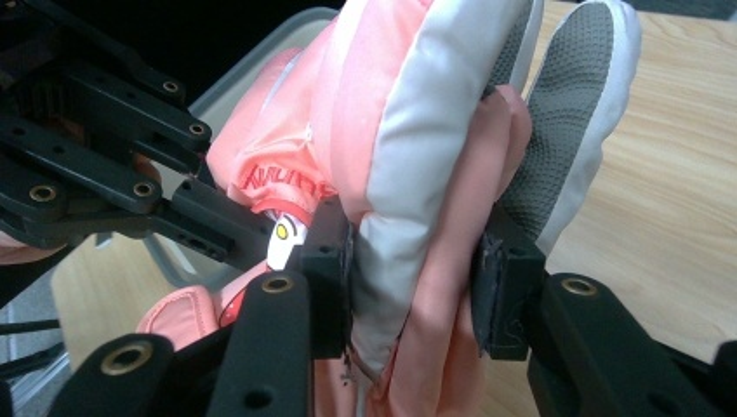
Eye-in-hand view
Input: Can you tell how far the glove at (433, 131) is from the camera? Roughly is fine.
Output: That's 0.07 metres.
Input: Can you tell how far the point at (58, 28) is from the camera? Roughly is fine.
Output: That's 0.13 metres.
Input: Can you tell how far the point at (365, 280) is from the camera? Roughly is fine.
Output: That's 0.08 metres.
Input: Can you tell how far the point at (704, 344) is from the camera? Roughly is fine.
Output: That's 0.20 metres.
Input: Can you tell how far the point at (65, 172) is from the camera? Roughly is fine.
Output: That's 0.10 metres.
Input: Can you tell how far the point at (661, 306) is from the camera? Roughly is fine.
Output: That's 0.22 metres.
